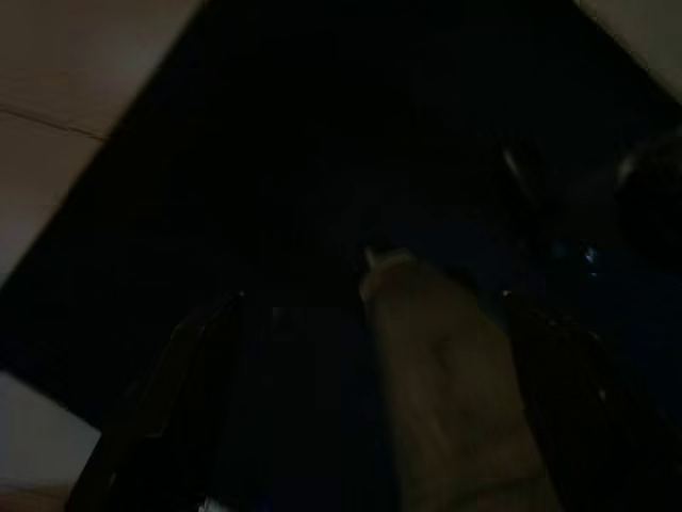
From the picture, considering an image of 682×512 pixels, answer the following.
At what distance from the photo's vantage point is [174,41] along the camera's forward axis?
0.599m

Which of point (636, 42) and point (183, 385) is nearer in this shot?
point (183, 385)

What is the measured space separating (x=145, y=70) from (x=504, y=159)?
1.756 ft

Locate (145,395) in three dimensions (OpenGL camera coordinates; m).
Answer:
(-0.033, -0.023, -0.070)

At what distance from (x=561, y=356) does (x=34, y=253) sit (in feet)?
2.499

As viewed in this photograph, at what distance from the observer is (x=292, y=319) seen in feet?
2.260

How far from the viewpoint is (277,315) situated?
2.242 ft

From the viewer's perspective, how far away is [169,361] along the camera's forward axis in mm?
77

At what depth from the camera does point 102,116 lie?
0.614m

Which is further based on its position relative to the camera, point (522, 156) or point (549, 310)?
point (522, 156)

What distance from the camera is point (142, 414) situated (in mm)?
67

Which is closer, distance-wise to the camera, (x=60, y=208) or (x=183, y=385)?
(x=183, y=385)

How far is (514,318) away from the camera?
0.108 m

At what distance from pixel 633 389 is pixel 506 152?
1.990 feet

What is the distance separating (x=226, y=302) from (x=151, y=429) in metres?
0.035

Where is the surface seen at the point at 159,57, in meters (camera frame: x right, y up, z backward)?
(-0.264, 0.289, -0.604)

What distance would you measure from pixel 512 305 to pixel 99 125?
676 mm

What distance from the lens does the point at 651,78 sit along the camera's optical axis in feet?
2.028

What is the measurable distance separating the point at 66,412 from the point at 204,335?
31.16 inches

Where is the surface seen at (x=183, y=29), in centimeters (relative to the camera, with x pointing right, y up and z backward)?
(-22.6, 32.5, -59.7)

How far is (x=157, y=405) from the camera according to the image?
0.224 ft
